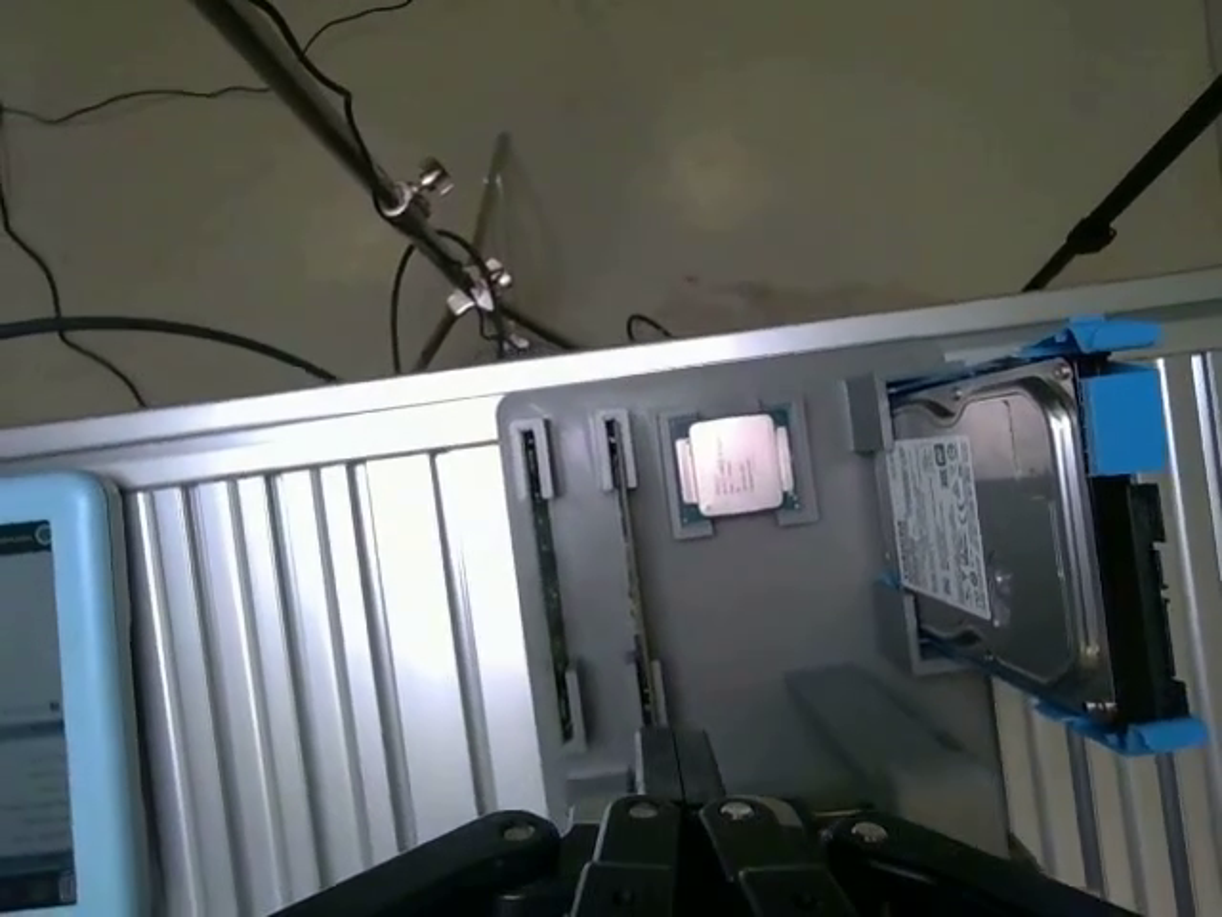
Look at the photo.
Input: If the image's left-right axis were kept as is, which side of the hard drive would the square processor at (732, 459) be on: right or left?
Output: Left.
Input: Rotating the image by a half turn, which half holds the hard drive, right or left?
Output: Left.
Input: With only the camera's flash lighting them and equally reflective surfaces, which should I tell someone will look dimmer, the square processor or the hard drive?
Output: The square processor.
